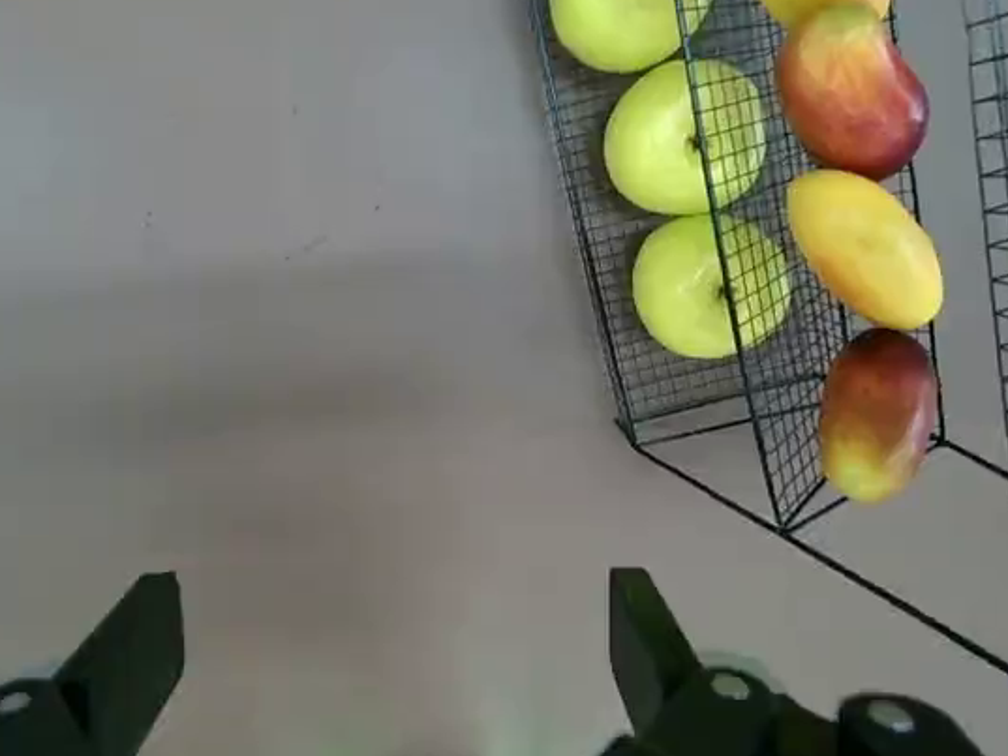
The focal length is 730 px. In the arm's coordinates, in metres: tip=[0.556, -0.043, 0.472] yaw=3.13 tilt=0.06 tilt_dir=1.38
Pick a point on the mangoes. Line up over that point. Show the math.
Mangoes: pixel (866, 248)
Where the gripper would land: (439, 287)
Gap right in the image ≈ 0.232 m
Gap up in the image ≈ 0.049 m
Image right, in the arm's axes = (cos(yaw), sin(yaw)) = (cos(3.13), sin(3.13)) = (-1.000, 0.012)
Image up, in the arm's axes = (-sin(yaw), cos(yaw)) = (-0.012, -1.000)
Move = gap right × image right + gap up × image up = 0.232 × (-1.000, 0.012) + 0.049 × (-0.012, -1.000) = (-0.233, -0.046) m
Goal = tip + move = (0.556, -0.043) + (-0.233, -0.046) = (0.323, -0.089) m
Distance to move = √((-0.233)² + (-0.046)²) = 0.237 m
Lined up before the move (within 0.02 m)? 0.237 ≥ 0.02, so no
